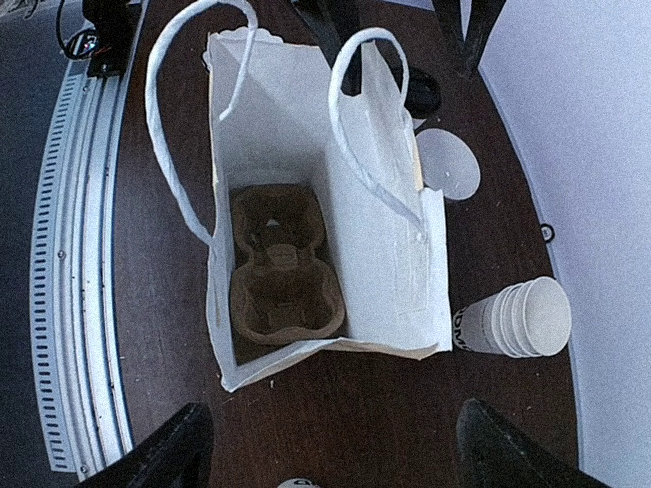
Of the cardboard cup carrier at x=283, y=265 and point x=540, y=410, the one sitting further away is point x=540, y=410.
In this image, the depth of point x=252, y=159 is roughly 0.372 m.
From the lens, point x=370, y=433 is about 0.391 m away.
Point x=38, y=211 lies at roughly 0.355 m from the camera.
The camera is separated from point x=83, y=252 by 0.362 m.
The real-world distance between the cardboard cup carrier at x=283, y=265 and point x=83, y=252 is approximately 0.268 m.
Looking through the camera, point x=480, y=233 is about 0.523 m away.
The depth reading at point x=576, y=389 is 0.501 m.
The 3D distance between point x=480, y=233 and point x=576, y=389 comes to 0.373 m.
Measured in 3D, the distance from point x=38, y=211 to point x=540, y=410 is 0.832 m.
